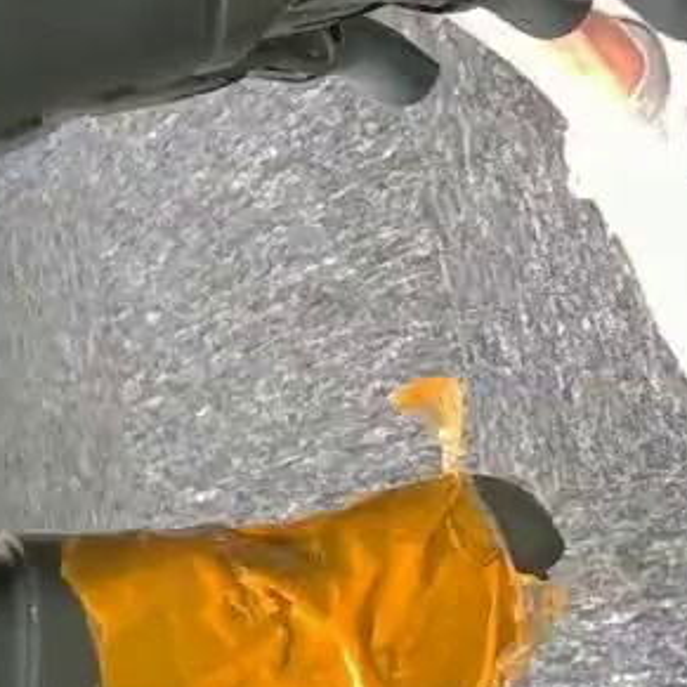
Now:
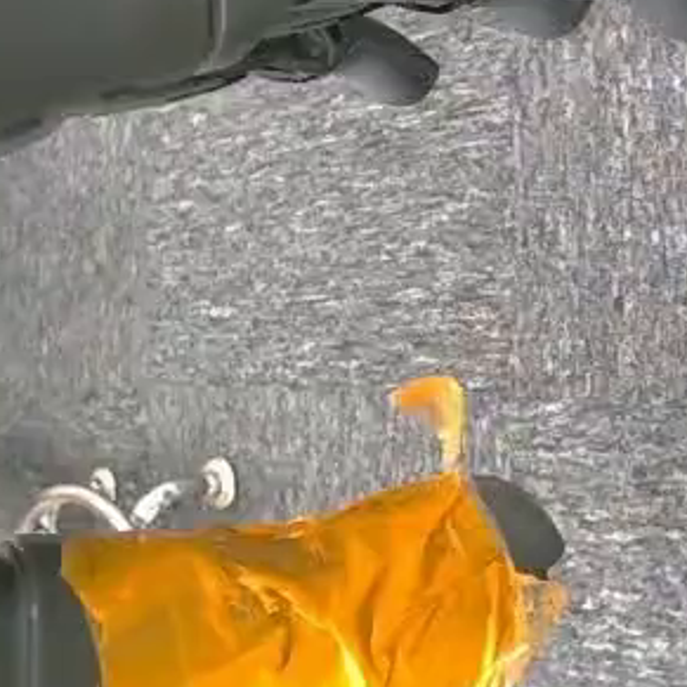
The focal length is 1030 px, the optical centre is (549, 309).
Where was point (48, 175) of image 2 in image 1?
[23, 405]
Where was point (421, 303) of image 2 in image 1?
[389, 440]
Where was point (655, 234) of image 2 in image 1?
[585, 322]
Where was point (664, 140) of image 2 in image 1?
[574, 234]
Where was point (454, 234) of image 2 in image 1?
[406, 368]
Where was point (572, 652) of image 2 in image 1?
out of view
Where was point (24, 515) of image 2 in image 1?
out of view
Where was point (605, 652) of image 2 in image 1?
out of view
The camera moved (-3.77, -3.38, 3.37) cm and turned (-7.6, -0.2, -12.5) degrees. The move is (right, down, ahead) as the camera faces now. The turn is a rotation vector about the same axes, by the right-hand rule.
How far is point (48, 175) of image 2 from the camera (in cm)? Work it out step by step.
Match in image 1: (23, 405)
Lens distortion: small
With the camera's turn undone = (23, 405) rotated by (7.6, 0.2, 12.5) degrees = (32, 153)
Disparity in y = 153 − 175 = -22 px
Pixels from centre = 153 − 309 = -156 px
Depth = (focal length × move down − pixels from centre × move ahead) / disparity = (1030 × (-3.38) − (-156) × 3.37) / (-22) = (-3481.4 − (-525.72)) / (-22) = -2955.68 / (-22) = 134.3 cm
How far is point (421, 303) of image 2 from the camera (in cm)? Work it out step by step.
Match in image 1: (389, 440)
Lens distortion: small
With the camera's turn undone = (389, 440) rotated by (7.6, 0.2, 12.5) degrees = (384, 267)
Disparity in x = 384 − 421 = -37 px
Pixels from centre = 384 − 549 = -165 px
Depth = (focal length × move right − pixels from centre × move ahead) / disparity = (1030 × (-3.77) − (-165) × 3.37) / (-37) = (-3883.1 − (-556.05)) / (-37) = -3327.05 / (-37) = 89.9 cm
